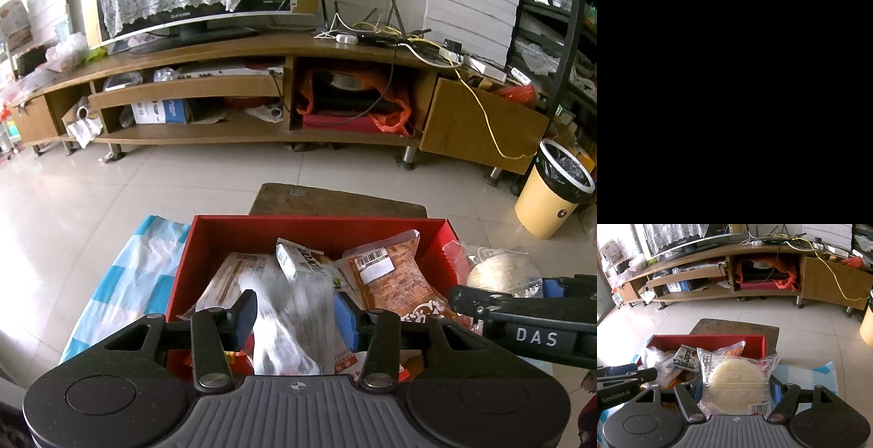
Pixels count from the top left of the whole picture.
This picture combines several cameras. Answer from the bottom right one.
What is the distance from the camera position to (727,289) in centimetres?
82.3

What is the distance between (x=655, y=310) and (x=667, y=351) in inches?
39.16

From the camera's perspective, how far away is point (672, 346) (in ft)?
1.037

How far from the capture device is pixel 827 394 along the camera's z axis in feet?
0.217

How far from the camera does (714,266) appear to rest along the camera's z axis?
0.650 meters

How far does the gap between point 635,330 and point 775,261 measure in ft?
3.825

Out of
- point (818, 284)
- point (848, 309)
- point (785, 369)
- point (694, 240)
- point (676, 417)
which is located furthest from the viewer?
point (694, 240)

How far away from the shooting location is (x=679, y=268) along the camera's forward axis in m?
0.735

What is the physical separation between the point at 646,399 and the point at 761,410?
0.091m

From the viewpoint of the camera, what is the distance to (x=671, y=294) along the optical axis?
3.124 feet

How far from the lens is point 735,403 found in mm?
104

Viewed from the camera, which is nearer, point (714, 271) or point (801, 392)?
point (801, 392)

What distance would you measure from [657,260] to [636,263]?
0.229 meters

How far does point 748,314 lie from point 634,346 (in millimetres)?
850

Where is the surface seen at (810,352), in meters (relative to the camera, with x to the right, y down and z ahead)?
(0.350, 0.071, 0.561)

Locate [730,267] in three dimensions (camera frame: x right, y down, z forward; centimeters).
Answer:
(-2.3, -36.9, 66.5)

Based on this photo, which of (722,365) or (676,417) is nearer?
(676,417)

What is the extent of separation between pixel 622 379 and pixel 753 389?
0.406ft

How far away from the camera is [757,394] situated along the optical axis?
107 mm

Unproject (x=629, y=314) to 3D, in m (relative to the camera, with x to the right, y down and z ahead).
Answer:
(-1.237, -0.275, 1.230)

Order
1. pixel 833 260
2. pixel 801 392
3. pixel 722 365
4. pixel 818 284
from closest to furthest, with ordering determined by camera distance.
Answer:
pixel 801 392, pixel 722 365, pixel 833 260, pixel 818 284

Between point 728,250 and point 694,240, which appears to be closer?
point 728,250

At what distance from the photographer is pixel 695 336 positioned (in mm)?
281
